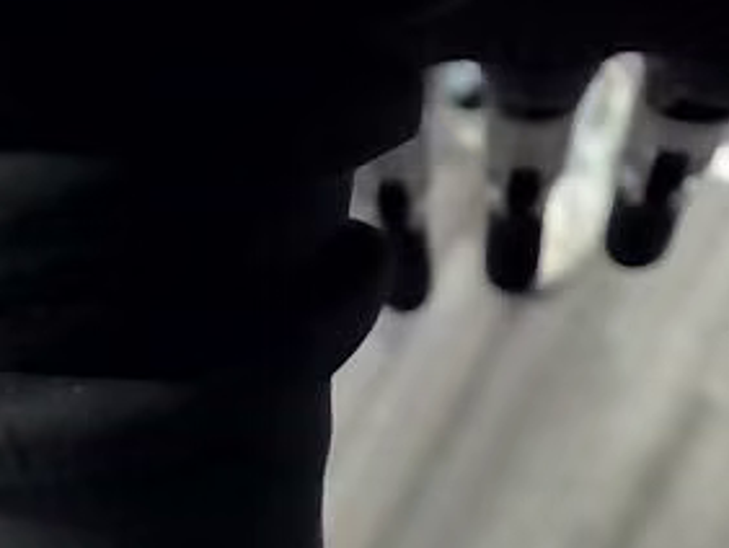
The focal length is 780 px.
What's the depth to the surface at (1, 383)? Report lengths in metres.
roughly 0.066 m
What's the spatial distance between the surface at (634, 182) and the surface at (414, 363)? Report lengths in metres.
roughly 0.514 m
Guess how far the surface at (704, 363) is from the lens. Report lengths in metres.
roughly 0.510 m
